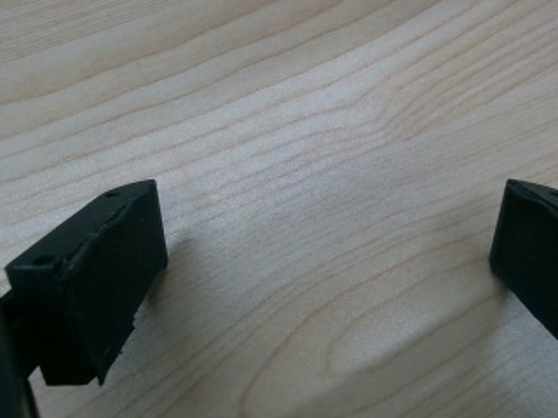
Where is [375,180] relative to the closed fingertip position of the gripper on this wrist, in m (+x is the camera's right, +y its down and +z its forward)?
(0.012, -0.011, 0.001)

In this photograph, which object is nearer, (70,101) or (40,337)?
(40,337)

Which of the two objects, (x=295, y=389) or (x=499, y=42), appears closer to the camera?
(x=295, y=389)

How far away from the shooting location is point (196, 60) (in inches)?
5.17

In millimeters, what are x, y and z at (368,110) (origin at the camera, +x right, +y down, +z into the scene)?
(29, -32, 121)

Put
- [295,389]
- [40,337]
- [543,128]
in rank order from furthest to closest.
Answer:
1. [543,128]
2. [295,389]
3. [40,337]

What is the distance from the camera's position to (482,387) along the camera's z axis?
8.8cm

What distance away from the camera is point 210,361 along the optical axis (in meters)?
0.094

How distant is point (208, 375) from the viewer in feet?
0.306

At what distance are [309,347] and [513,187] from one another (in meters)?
0.061

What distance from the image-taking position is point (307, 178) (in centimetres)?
11.3

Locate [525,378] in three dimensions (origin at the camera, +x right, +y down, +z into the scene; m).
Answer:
(0.061, 0.042, 0.089)

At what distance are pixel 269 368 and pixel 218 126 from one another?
2.86 inches

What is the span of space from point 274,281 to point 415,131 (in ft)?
0.212

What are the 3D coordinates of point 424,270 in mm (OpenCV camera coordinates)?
(40, 17, 100)

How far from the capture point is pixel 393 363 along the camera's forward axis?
0.301ft

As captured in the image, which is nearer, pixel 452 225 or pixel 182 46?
pixel 452 225

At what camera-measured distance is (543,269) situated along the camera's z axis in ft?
0.239

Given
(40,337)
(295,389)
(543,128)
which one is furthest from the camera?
(543,128)

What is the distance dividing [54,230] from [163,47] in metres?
0.086

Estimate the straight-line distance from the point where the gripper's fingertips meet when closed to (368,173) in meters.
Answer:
0.016

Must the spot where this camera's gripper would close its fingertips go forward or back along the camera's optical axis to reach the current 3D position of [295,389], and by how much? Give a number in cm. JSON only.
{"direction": "back", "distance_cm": 2.0}

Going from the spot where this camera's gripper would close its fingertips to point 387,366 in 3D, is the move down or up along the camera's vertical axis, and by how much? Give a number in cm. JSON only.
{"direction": "down", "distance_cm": 3.7}

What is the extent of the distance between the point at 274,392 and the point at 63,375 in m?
0.046

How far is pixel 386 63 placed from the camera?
12.8 cm

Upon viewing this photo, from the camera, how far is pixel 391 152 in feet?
0.378
